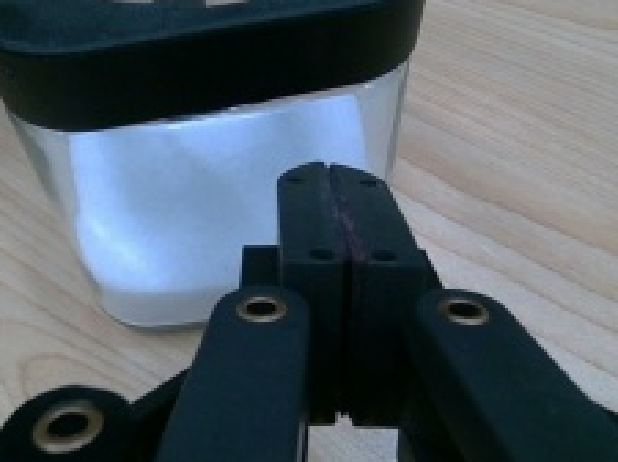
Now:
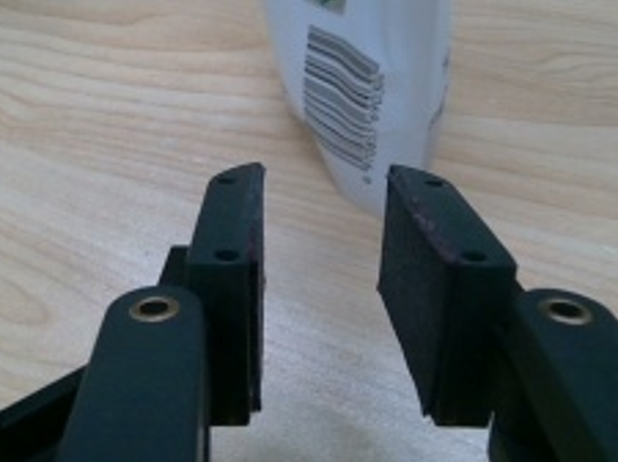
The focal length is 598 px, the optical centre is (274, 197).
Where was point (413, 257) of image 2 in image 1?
on the gripper
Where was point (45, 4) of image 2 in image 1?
[491, 181]
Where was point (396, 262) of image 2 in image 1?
on the gripper
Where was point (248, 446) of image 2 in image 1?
out of view
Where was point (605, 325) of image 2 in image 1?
on the gripper
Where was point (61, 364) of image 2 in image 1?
out of view
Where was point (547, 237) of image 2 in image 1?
out of view
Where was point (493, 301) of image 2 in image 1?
on the gripper
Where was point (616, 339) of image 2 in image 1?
on the gripper
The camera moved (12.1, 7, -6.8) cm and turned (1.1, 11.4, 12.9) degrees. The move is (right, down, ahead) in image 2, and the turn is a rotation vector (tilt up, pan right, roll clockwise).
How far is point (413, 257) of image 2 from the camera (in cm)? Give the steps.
Match in image 1: it moves with the camera, so can't triangulate
Depth by eye ≈ 8.7 cm
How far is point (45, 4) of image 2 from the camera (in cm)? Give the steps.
Match in image 1: (491, 181)
Lens distortion: small
With the camera's turn undone = (491, 181) rotated by (-1.1, -11.4, -12.9) degrees = (357, 160)
Parallax in x = 357 - 45 = 312 px
Pixels from centre = 357 - 274 = 83 px
Depth = (focal length · move right - pixels from centre · move ahead) / parallax = (598 · 12.1 - 83 · (-6.8)) / 312 = (7235.8 - (-564.4)) / 312 = 7800.2 / 312 = 25.0 cm
